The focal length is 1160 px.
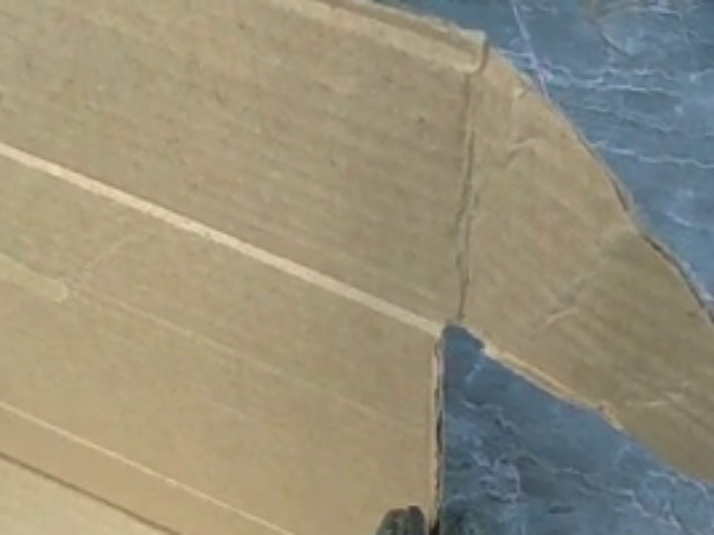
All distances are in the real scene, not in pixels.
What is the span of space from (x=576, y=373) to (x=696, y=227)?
17.1 centimetres

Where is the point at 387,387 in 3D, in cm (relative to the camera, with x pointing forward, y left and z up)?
(15.8, -0.4, -1.7)

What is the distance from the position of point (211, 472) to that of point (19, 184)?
0.08 metres

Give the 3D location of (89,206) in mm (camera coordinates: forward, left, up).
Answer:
(159, 35, 8)

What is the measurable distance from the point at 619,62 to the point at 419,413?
0.584ft

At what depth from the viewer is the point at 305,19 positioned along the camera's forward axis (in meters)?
0.11

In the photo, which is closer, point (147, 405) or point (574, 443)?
point (147, 405)

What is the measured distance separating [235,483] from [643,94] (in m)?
0.16

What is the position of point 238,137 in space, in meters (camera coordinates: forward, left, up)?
(0.132, 0.013, 0.014)

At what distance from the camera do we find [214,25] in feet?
0.40

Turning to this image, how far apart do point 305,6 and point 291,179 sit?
25 millimetres

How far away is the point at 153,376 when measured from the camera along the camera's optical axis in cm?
19.5

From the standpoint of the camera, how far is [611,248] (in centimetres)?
11.8

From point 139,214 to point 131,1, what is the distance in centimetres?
3.6

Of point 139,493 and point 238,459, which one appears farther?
point 139,493

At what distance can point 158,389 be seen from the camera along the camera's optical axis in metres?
0.20

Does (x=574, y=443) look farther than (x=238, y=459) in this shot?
Yes

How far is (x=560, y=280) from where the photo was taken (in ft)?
0.41

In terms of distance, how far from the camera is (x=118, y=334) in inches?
7.41

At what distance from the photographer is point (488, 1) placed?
0.32 meters

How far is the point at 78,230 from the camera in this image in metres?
0.17
